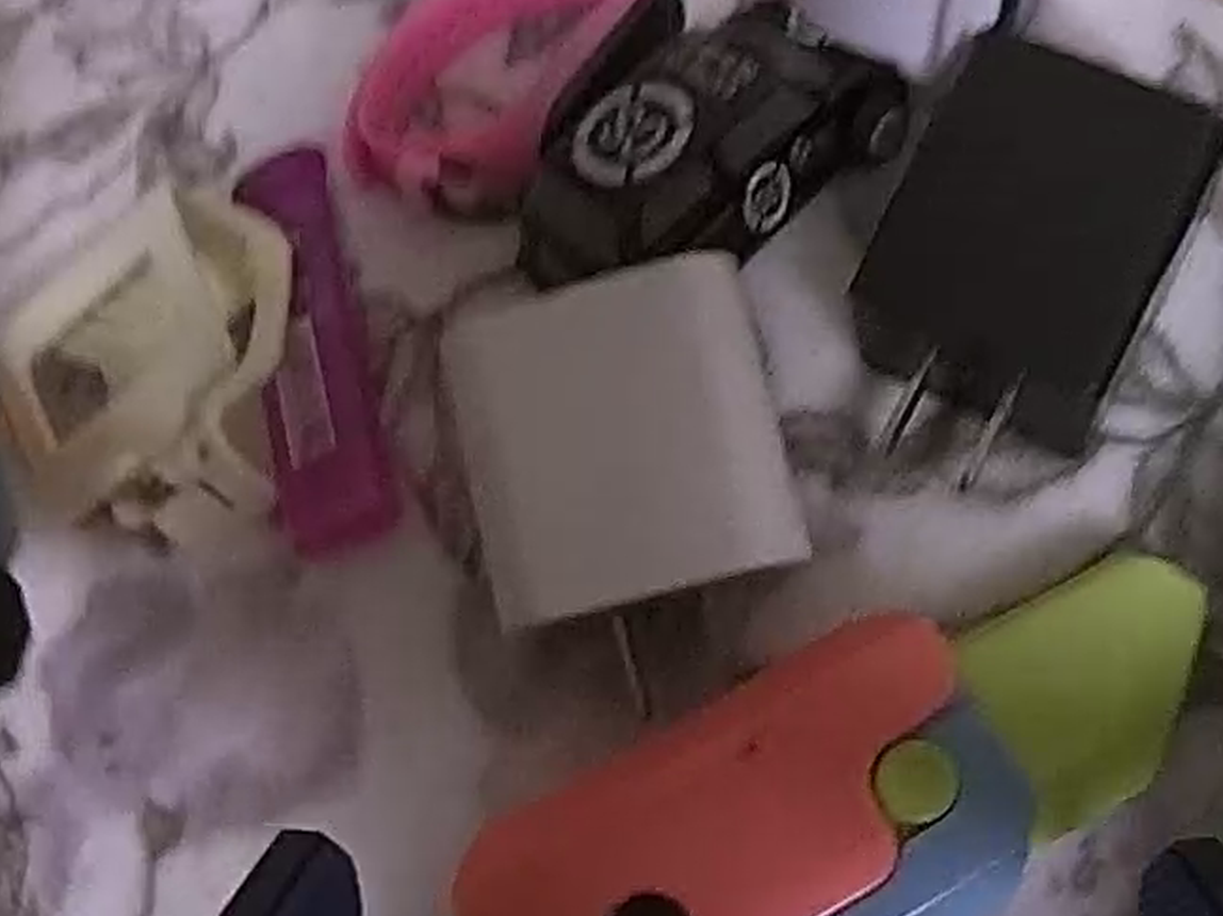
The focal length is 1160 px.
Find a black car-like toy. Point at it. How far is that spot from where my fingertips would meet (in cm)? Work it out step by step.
Where the fingertips would meet: at (745, 844), depth ≈ 12.9 cm
Black car-like toy: at (700, 147), depth ≈ 16.3 cm
Forward = object depth - fingertip depth = 16.3 - 12.9 = 3.4 cm
Right of the fingertips ≈ -0.6 cm
Down from the fingertips ≈ -9.2 cm
Distance = sqrt(forward^2 + right^2 + down^2) = sqrt(3.4^2 + (-0.6)^2 + (-9.2)^2) = 9.8 cm
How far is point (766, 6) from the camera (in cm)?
18.5
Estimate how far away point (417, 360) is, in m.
0.187
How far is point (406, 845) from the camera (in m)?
0.158
